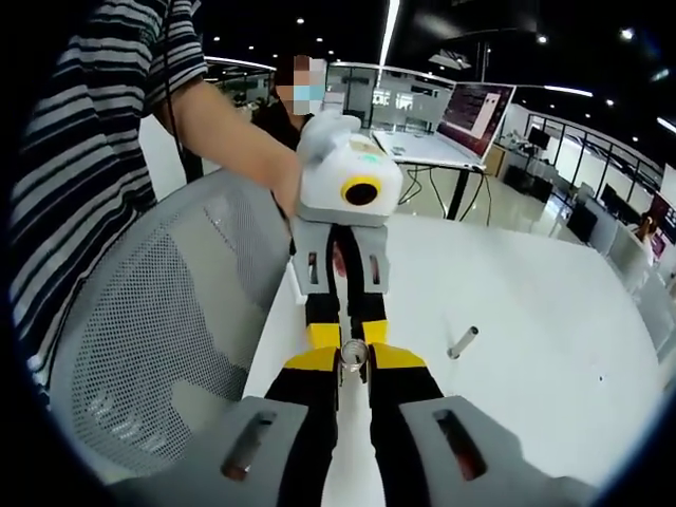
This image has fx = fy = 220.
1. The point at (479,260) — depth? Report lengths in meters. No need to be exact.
0.40 meters
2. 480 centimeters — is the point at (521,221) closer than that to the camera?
yep
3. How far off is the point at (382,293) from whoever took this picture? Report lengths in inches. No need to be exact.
7 inches
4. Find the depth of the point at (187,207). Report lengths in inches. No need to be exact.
8 inches
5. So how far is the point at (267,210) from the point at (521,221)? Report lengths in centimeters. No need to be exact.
343 centimeters
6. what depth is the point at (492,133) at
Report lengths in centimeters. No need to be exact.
41 centimeters
